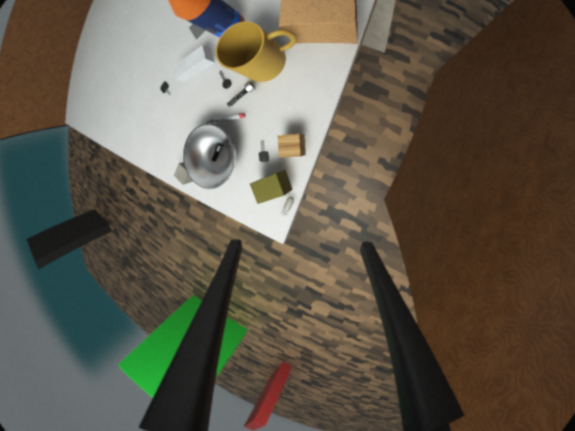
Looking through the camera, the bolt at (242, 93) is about 35.7 centimetres away.
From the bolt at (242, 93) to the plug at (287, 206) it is 23.0 centimetres.
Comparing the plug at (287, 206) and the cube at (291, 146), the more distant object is the plug.
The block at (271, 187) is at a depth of 36.4 centimetres.
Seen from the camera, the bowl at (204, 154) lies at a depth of 43.7 centimetres.
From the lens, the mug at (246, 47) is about 31.7 centimetres away.
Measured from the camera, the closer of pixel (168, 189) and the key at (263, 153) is the key at (263, 153).
